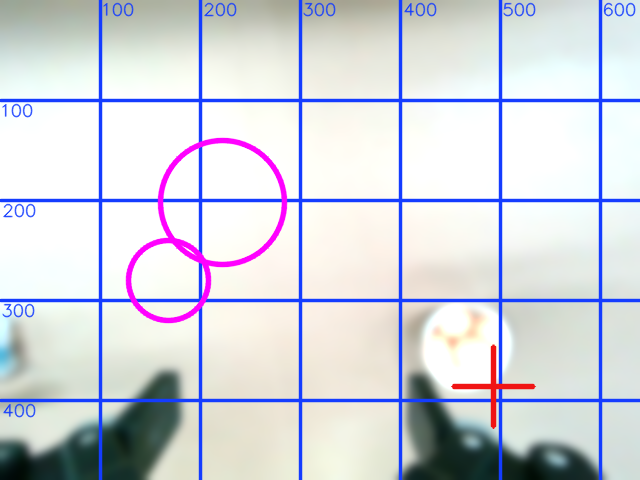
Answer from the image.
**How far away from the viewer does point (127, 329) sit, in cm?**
57.5

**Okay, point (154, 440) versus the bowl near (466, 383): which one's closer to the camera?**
point (154, 440)

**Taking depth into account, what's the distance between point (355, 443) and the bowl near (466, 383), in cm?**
19.7

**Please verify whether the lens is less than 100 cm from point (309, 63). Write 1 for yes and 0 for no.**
1

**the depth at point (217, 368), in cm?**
58.2

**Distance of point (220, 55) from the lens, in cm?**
53.4

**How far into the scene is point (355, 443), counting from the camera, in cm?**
59.4

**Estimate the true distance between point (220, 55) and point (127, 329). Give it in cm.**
42.0

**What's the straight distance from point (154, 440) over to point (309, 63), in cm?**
51.6

